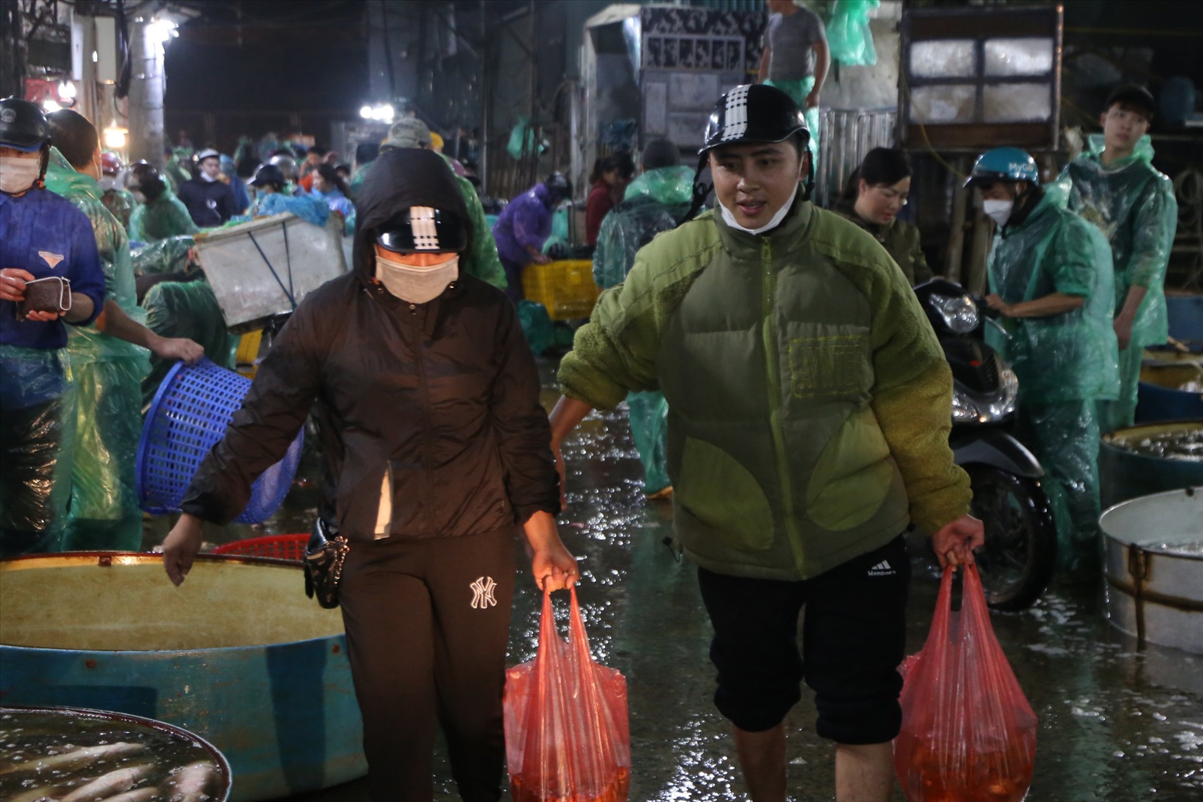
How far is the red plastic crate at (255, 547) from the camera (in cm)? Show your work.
Endpoints: (214, 549), (305, 549)
True size ≈ 35.3 cm
Size in the image = 305 − 214 = 91 px
Focal length ≈ 1290 px
Depth = focal length × true size / size in the image = 1290 × 35.3 / 91 = 500.4 cm
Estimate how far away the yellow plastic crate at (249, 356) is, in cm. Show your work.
Endpoints: (258, 328), (249, 378)
True size ≈ 37.3 cm
Size in the image = √((258 − 249)² + (378 − 328)²) = 51 px
Depth = focal length × true size / size in the image = 1290 × 37.3 / 51 = 943.5 cm
